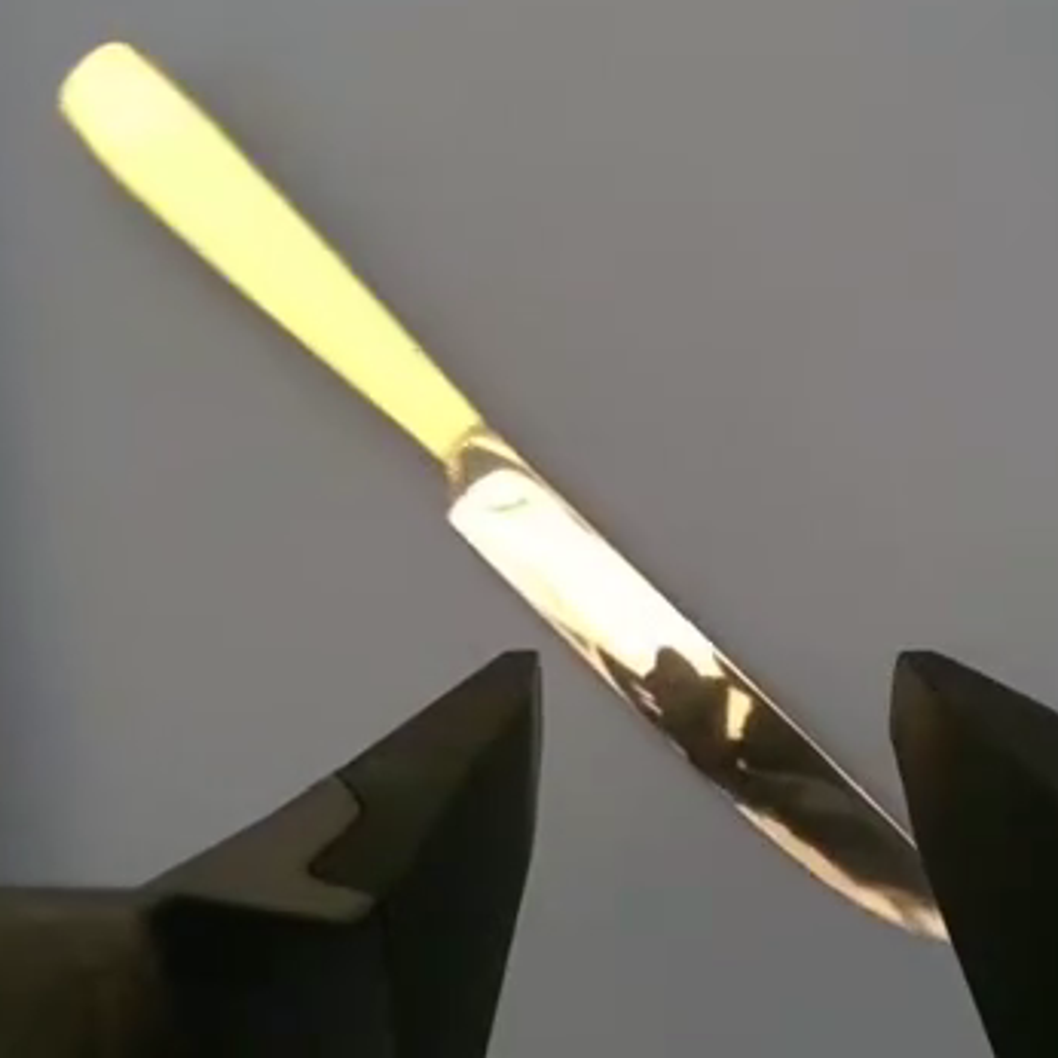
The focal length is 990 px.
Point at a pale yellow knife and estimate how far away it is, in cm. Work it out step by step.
Position in the image: (451, 432)
Edges: (78, 62), (928, 937)
Apparent size = √((928 - 78)² + (937 - 62)²) = 1220 px
Actual size ≈ 22.2 cm
Distance = focal length × actual size / apparent size = 990 × 22.2 / 1220 = 18.0 cm
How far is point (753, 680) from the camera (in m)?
0.161
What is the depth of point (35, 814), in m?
0.176
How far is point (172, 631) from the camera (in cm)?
17.8
